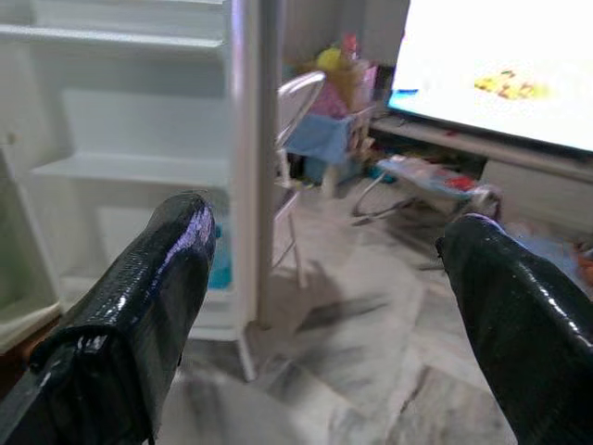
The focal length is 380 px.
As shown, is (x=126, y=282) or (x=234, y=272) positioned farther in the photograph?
(x=234, y=272)

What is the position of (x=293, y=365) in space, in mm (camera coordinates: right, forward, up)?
(-8, 1055, -413)

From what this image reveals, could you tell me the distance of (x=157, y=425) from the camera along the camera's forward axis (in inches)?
2.78

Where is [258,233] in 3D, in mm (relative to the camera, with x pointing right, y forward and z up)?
(-73, 736, -27)

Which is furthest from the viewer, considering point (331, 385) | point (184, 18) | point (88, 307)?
point (331, 385)

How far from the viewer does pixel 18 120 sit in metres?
0.581

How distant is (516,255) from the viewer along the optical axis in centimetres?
7.4

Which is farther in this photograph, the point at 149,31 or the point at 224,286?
the point at 224,286

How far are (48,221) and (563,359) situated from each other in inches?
30.95

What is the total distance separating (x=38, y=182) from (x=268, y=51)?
441mm

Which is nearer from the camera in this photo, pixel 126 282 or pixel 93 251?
pixel 126 282

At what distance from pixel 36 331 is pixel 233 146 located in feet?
2.170

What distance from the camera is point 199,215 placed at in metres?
0.081

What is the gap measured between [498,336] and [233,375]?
1.037 metres

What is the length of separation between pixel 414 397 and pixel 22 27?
1.119 metres

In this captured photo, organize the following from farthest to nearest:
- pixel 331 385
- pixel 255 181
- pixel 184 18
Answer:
pixel 331 385
pixel 255 181
pixel 184 18

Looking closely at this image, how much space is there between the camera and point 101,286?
0.062 m

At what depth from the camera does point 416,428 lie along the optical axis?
930mm

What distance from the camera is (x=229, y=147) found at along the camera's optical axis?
1.810 ft

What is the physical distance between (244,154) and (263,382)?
67.0 cm

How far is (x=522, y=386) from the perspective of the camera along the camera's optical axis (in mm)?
70

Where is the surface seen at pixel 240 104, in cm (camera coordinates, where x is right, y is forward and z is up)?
(-8.2, 55.4, 17.0)

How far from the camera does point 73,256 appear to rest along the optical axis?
0.743m
